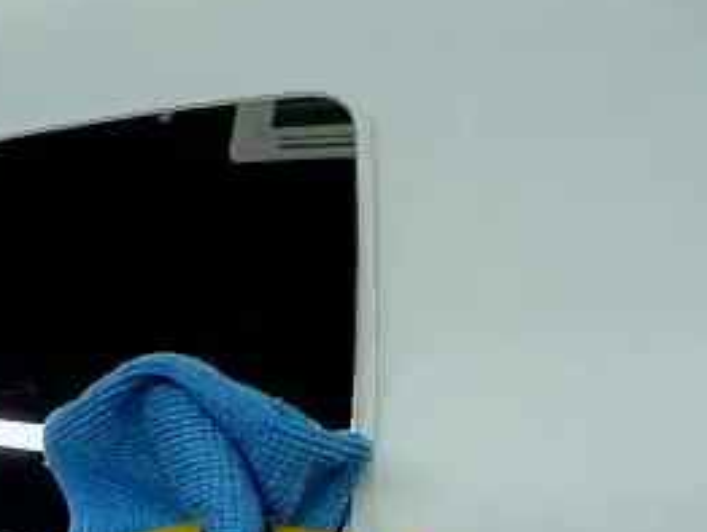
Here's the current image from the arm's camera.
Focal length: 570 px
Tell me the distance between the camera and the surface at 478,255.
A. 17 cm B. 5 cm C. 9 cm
A
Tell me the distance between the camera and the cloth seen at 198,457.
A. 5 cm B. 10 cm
B
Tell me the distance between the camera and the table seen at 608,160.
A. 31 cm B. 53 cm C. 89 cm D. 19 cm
D
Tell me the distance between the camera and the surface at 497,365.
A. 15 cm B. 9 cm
A
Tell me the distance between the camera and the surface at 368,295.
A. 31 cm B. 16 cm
B
